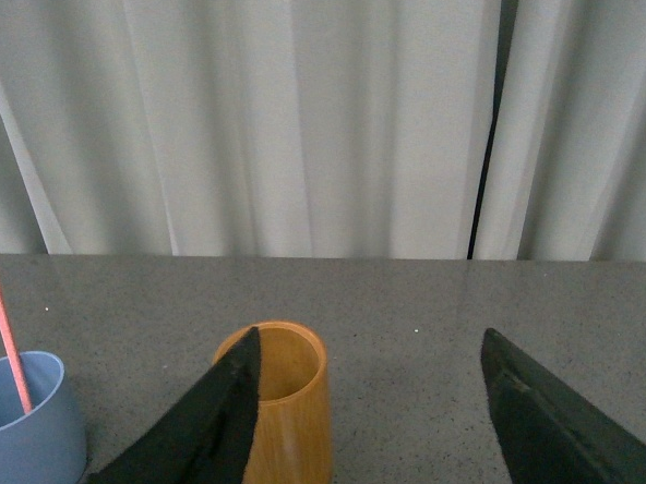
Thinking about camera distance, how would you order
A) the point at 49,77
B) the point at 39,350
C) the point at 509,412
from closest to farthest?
the point at 509,412 < the point at 39,350 < the point at 49,77

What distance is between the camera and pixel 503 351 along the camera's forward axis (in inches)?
3.49

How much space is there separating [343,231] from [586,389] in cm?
36.2

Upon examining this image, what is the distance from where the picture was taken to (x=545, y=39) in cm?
48.4

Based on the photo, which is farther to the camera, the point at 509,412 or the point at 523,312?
the point at 523,312

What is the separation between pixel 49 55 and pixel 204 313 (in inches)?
14.84

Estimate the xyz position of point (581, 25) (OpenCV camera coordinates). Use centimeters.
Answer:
(31.1, -26.2, 51.6)

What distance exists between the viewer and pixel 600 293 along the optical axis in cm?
56.6

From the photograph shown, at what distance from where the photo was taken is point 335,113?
557mm

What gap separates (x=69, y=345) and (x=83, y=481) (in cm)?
19.3

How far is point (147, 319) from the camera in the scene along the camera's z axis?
0.542 m

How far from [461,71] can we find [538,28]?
0.092 m

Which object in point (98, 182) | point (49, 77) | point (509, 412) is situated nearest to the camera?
point (509, 412)

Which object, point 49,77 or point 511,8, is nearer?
point 511,8

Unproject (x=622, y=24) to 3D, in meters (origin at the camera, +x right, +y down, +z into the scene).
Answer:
(0.345, -0.251, 0.492)

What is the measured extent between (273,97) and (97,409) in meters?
0.395

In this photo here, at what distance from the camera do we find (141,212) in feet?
2.277

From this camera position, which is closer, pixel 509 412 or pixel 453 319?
pixel 509 412

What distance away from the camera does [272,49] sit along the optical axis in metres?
0.507

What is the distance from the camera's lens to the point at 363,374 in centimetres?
45.5

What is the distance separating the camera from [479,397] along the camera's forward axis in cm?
42.4

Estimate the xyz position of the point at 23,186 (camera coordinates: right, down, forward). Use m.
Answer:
(-0.449, -0.083, 0.650)

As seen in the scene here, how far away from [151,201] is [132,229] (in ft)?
0.226
